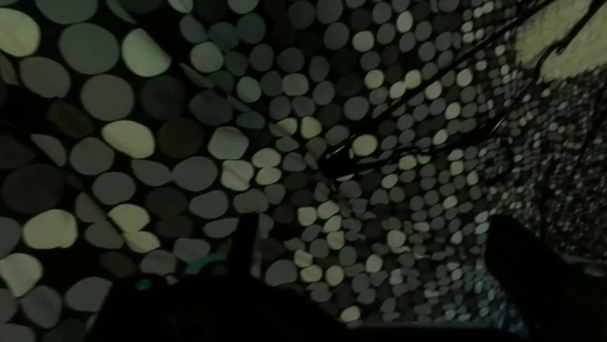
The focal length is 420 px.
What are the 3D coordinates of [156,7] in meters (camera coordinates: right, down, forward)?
(-0.133, -0.147, 0.381)

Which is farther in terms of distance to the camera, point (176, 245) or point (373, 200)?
point (373, 200)

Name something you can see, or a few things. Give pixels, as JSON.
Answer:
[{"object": "black coat hanger", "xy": [337, 160]}]

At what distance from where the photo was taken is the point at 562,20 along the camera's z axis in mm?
517

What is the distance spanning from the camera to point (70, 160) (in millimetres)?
409

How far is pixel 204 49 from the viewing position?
408 mm

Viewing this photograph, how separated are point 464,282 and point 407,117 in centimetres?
33.5

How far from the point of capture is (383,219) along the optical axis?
1.939 feet

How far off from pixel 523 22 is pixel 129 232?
0.531m

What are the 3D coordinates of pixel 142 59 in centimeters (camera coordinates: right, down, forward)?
(-14.7, -10.2, 38.5)

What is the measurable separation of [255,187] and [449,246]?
0.333 metres

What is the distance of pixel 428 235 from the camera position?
0.625 meters

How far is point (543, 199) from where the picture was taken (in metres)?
0.679

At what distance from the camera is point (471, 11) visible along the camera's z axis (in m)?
0.502

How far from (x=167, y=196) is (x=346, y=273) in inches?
11.12

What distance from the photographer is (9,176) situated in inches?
15.60

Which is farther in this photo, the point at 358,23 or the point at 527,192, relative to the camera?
the point at 527,192

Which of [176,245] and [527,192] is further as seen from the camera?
[527,192]
